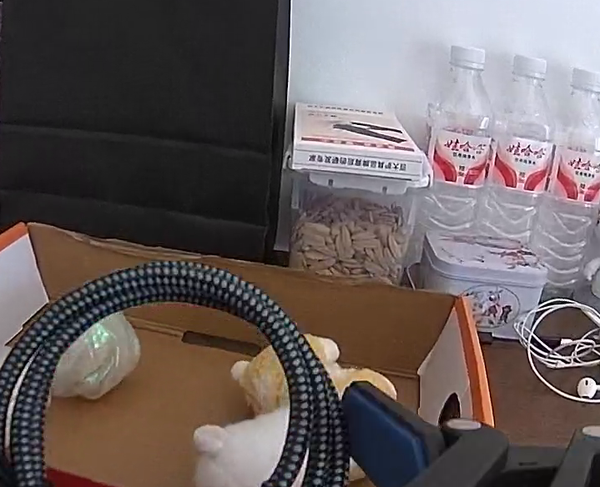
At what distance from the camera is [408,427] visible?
4.33 inches

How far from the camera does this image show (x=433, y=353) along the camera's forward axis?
0.43m

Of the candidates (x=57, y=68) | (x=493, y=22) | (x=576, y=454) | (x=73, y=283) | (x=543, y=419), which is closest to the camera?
(x=576, y=454)

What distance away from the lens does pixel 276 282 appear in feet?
1.41

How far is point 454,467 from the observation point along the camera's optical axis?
0.08m

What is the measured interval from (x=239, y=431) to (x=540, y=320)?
0.34m

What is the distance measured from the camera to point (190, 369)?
0.42 meters

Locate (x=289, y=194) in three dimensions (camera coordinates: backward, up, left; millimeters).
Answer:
(-545, 43, 9)

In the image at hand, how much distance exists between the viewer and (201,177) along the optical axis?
515 millimetres

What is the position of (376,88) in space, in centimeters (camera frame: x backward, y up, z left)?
(-58.5, 14.7, -7.7)

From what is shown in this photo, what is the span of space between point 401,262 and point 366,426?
15.95 inches

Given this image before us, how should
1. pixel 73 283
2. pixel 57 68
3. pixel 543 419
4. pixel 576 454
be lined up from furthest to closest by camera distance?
pixel 57 68 > pixel 73 283 > pixel 543 419 > pixel 576 454

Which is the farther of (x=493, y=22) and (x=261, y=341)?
(x=493, y=22)

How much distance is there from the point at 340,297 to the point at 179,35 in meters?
0.24

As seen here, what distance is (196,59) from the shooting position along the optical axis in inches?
18.89

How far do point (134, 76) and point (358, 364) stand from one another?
0.29m

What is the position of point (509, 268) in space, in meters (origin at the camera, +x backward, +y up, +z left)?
(-0.500, -0.021, -0.177)

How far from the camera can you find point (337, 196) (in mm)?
511

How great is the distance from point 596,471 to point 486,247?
466 millimetres

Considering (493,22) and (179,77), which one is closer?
(179,77)

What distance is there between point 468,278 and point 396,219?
0.253 ft

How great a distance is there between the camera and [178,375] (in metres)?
0.41

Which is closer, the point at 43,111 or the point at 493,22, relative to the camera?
the point at 43,111
